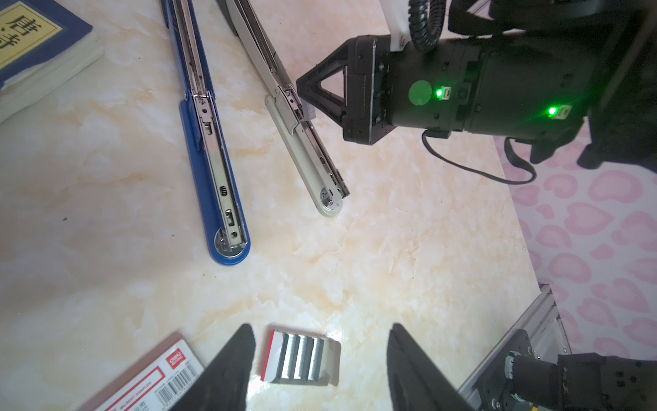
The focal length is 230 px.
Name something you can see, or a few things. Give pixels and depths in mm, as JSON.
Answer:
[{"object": "blue stapler", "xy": [213, 160], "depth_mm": 205}]

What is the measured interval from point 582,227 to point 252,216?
2.471 ft

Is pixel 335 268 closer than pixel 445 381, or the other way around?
pixel 445 381

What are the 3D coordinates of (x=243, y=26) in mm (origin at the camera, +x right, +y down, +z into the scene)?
(-85, -186, 257)

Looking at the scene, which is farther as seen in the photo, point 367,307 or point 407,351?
point 367,307

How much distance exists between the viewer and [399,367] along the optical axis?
8.0 cm

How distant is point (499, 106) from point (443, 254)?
0.998ft

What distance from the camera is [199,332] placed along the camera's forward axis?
0.638ft

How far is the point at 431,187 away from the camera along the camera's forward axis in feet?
1.351

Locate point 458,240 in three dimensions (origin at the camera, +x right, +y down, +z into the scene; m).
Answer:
(0.255, 0.061, 0.422)

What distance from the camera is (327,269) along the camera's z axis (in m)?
0.270

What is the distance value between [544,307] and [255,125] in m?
0.746

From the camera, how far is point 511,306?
475 mm

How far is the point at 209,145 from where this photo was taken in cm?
20.6

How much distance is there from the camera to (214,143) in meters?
0.208

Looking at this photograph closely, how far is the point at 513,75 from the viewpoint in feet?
0.422

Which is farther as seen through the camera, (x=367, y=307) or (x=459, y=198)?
(x=459, y=198)
